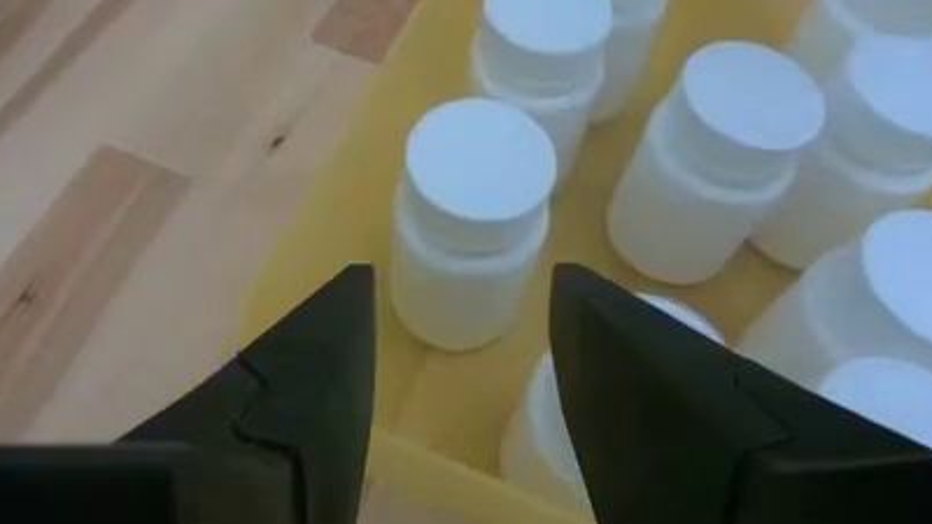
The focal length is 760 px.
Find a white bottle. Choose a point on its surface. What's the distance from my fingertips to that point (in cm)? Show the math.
Where the fingertips would meet: at (466, 292), depth: about 10.9 cm
White bottle: at (739, 115), depth: about 18.6 cm
Forward = object depth - fingertip depth = 18.6 - 10.9 = 7.7 cm
Right of the fingertips: about 7.5 cm
Down from the fingertips: about -3.0 cm
Distance = sqrt(forward^2 + right^2 + down^2) = sqrt(7.7^2 + 7.5^2 + (-3.0)^2) = 11.2 cm
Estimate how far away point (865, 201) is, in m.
0.20
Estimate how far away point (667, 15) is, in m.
0.31
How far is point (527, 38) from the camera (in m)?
0.20
